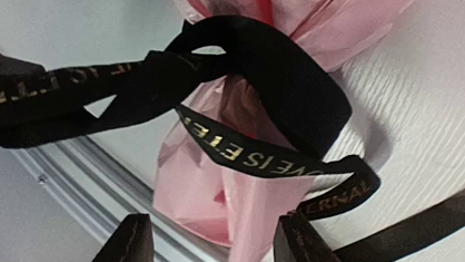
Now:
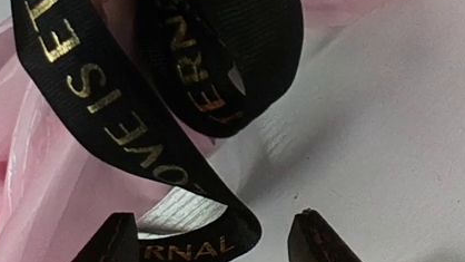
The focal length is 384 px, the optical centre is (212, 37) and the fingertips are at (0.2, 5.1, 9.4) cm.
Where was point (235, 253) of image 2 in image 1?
[371, 191]
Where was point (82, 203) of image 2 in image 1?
[274, 197]
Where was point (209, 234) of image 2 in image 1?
[354, 182]
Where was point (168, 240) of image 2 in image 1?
[330, 193]
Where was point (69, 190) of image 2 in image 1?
[265, 194]
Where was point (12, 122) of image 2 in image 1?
[220, 175]
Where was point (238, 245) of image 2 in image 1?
[372, 185]
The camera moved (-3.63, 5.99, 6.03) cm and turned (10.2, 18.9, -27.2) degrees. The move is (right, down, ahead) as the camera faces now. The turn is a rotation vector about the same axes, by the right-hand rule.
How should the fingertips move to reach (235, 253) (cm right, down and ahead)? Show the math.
In image 1: (371, 191)
Lens distortion: too large to triangulate
Depth ≈ 12.7 cm
Right of the camera ≈ 0.9 cm
Down from the camera ≈ 8.0 cm
From the fingertips = (right, down, depth) - fingertips = (0.9, 8.0, 12.7) - (0.2, 5.1, 9.4) = (0.7, 2.9, 3.3) cm
Between the fingers? no
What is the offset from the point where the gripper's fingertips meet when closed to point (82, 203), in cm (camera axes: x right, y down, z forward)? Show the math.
In image 1: (274, 197)
Lens distortion: too large to triangulate
Depth ≈ 9.5 cm
Right of the camera ≈ -3.6 cm
Down from the camera ≈ 4.6 cm
From the fingertips = (right, down, depth) - fingertips = (-3.6, 4.6, 9.5) - (0.2, 5.1, 9.4) = (-3.8, -0.5, 0.1) cm
Between the fingers? maybe
